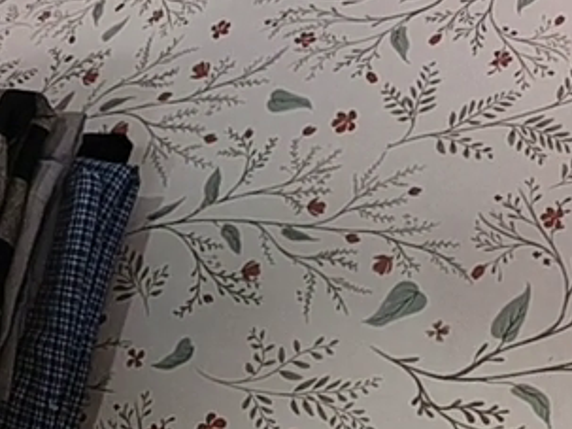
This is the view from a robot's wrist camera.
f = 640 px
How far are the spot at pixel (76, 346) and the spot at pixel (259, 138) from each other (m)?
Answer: 0.174 meters
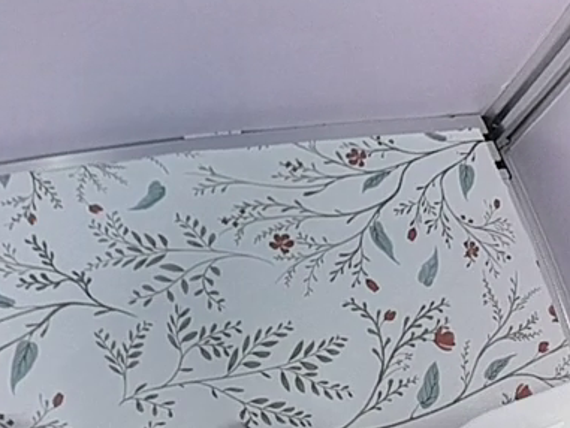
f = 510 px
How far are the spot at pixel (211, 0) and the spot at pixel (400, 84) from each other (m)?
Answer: 0.170 meters
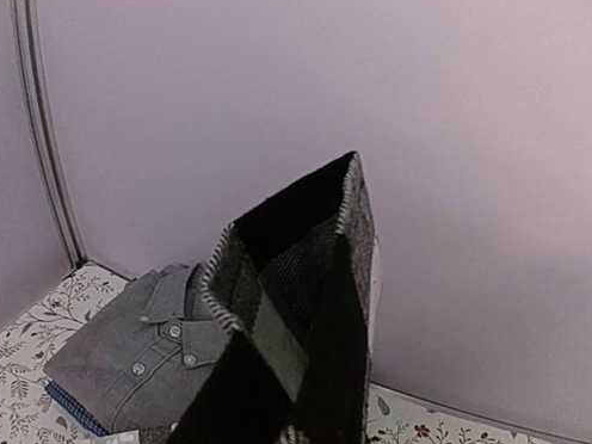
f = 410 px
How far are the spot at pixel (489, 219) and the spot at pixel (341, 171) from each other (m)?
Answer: 0.280 meters
